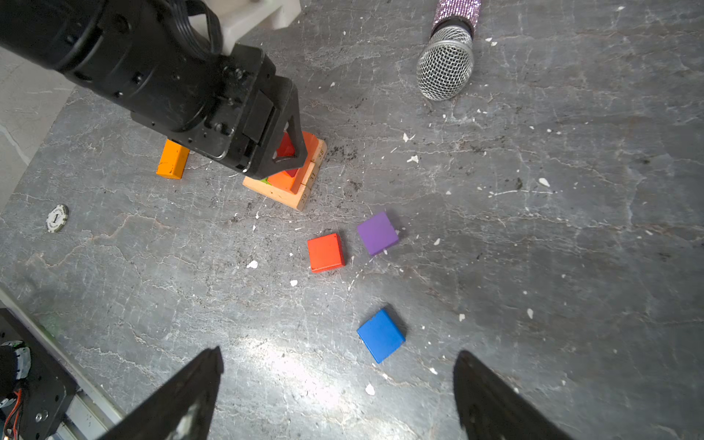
I need to line up with the blue cube. How far sideways, in centimetres? Count right as positive.
=> 3.8
how far in front of the tool tip is the blue cube, along the approach
Use centimetres.
=> 8.1
